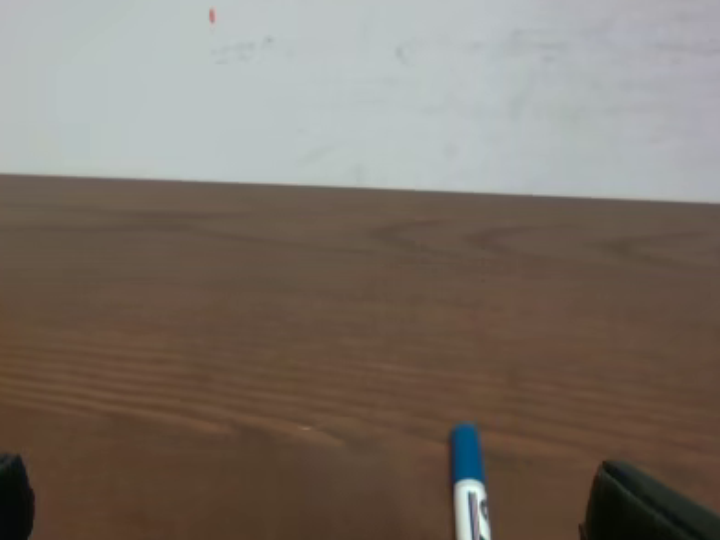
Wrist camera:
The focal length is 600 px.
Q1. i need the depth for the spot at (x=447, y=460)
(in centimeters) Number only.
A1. 31.4

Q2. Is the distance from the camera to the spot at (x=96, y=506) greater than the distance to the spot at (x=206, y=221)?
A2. no

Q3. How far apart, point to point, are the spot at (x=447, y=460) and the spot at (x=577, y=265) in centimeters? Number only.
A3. 24.5

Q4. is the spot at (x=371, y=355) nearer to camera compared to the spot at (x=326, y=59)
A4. yes

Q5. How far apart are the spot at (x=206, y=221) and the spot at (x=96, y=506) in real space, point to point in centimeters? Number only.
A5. 32.4

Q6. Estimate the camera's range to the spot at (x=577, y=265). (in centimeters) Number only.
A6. 49.6

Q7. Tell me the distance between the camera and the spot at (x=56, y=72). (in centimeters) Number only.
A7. 60.4

